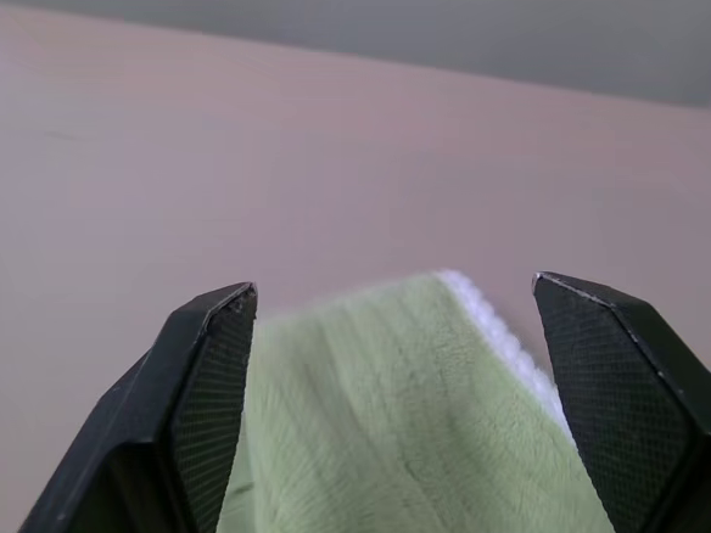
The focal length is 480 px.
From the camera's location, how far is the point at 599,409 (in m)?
0.077

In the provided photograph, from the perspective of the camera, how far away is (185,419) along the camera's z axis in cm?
6.2

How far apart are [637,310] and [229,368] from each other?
0.066 metres

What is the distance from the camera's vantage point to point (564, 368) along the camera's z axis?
0.091 metres

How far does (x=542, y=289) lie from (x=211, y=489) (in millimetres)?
74

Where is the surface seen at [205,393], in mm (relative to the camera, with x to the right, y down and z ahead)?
(-22, 18, 69)

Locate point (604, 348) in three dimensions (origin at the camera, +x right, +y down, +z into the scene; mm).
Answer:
(39, 13, 76)

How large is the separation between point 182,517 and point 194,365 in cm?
2.0

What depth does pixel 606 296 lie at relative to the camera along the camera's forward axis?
0.258 ft

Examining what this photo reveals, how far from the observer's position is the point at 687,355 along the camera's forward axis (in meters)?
0.066

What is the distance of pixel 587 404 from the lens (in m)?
0.082

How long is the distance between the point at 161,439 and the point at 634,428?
6.5 centimetres

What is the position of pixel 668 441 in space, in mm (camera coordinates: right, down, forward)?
(41, 23, 62)

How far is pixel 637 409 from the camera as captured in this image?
6.8cm

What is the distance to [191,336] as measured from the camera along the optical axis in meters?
0.070

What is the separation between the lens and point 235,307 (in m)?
0.085
